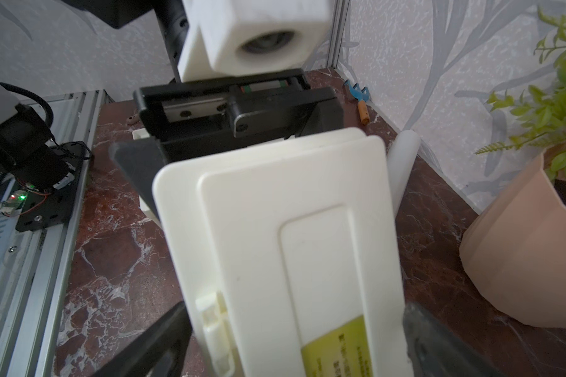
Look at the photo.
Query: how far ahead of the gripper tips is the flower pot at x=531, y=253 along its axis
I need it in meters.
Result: ~0.128m.
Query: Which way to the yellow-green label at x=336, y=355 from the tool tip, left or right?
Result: Right.
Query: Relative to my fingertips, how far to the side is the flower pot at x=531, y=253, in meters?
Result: 0.272m to the right.
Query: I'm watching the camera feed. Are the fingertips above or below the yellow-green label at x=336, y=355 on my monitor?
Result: Above.
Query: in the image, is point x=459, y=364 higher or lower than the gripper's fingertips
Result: Lower.
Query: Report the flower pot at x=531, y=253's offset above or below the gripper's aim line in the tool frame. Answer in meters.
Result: 0.082m down.
